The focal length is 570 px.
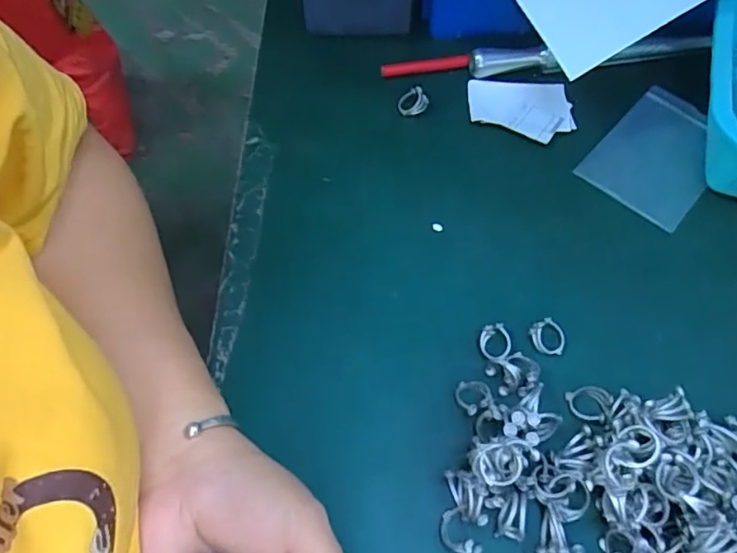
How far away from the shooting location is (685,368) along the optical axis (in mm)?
335

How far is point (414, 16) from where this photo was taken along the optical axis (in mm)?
496

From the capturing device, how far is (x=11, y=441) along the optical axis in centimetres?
17.5

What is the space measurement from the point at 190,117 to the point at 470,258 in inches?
56.98

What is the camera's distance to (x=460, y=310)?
1.177 feet

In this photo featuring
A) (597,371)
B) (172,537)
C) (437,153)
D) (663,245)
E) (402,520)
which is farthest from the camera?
(437,153)

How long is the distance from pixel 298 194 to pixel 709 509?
31.0 cm

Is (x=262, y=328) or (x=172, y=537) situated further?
(x=262, y=328)

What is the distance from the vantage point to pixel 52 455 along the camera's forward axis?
7.26 inches

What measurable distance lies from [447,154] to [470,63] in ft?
0.293

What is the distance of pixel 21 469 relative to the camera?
0.579 ft

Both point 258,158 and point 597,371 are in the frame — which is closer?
point 597,371

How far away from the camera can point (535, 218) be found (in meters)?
0.388

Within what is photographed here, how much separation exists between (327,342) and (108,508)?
172 mm

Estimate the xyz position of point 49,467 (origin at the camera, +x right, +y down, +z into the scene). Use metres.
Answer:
(-0.099, 0.059, 0.182)

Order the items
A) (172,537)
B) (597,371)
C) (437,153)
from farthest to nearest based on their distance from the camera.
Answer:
(437,153)
(597,371)
(172,537)

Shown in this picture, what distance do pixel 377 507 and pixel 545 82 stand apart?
0.346 metres

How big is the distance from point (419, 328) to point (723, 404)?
18.3 cm

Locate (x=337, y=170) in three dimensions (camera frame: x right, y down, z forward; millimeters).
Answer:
(-23, -80, 424)

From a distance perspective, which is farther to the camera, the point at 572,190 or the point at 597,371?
the point at 572,190

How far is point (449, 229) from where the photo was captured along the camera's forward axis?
38.9 cm

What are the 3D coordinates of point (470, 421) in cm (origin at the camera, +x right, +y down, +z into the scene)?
(5.8, 8.1, 32.0)

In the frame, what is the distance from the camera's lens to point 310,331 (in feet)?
1.169
